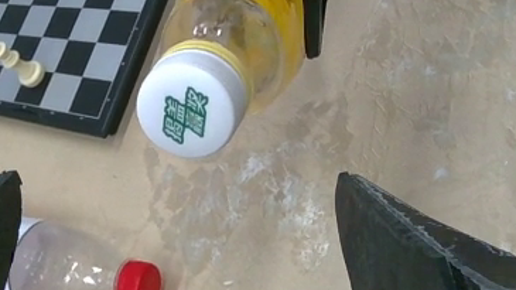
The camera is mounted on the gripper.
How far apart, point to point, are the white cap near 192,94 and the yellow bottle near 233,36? roughly 33 mm
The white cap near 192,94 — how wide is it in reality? roughly 29 mm
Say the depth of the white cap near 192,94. roughly 154 mm
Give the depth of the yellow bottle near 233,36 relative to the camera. roughly 178 mm
